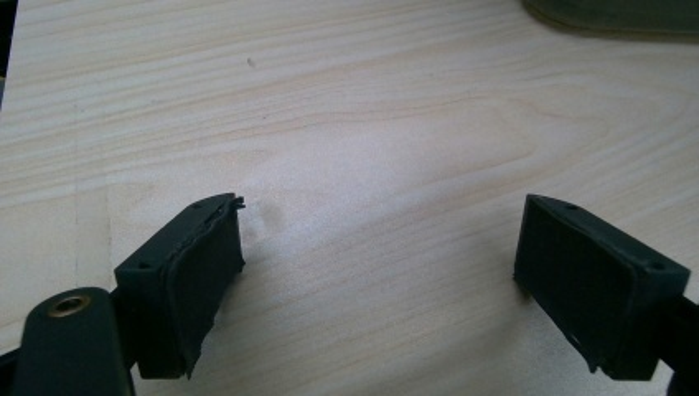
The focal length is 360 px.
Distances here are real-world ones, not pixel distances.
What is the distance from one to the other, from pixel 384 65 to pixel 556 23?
0.261 feet

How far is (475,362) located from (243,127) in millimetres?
103

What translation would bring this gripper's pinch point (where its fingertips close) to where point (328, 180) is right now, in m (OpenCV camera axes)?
(-0.016, -0.013, 0.003)

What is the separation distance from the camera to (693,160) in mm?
120

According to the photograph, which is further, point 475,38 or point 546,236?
point 475,38

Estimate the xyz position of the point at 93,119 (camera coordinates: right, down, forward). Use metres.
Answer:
(-0.093, -0.029, 0.129)

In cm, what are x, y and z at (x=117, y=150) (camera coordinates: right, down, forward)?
(-8.0, -1.6, 12.2)

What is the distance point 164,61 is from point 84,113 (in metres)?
0.035

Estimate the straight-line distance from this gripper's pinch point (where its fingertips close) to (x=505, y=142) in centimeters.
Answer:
5.2

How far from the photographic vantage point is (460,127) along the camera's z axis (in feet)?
0.415

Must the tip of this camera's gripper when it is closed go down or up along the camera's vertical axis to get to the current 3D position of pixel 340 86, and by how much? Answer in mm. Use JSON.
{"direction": "up", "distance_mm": 50}

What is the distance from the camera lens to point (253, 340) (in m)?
0.093

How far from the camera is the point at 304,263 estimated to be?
0.103 m

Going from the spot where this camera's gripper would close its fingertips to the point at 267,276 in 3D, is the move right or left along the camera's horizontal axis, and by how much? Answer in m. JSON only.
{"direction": "left", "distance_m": 0.033}

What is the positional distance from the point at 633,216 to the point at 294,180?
107 mm

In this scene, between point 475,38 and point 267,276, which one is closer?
point 267,276

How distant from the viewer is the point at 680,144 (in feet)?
0.403

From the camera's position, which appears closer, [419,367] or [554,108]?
[419,367]

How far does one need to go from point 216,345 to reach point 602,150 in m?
0.136

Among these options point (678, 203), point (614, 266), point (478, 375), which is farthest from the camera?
point (678, 203)

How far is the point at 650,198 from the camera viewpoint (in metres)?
0.113

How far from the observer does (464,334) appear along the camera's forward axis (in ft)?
0.307

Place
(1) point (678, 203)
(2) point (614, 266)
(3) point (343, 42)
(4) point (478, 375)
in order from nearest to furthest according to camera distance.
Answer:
(2) point (614, 266)
(4) point (478, 375)
(1) point (678, 203)
(3) point (343, 42)

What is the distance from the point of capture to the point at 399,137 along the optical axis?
0.408ft

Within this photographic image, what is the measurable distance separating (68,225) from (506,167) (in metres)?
0.140

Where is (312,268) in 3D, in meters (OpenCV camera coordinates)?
(-0.011, 0.020, 0.102)

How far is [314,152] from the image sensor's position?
0.121 meters
